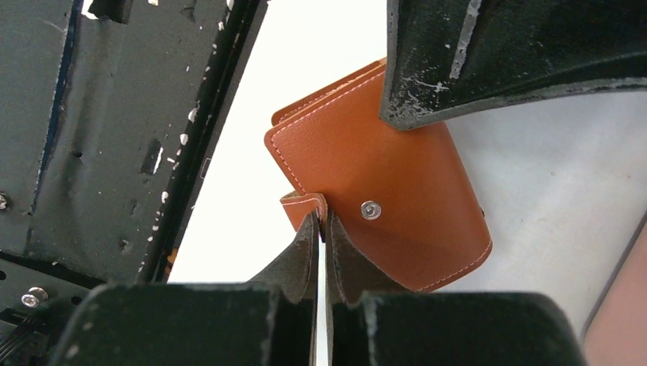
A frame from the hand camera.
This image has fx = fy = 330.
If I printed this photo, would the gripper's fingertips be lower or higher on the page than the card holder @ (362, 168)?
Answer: Lower
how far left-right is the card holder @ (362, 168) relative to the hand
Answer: Right by 17 mm
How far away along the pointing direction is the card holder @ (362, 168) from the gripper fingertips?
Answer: 12 mm
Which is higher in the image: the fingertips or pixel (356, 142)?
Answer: Pixel (356, 142)
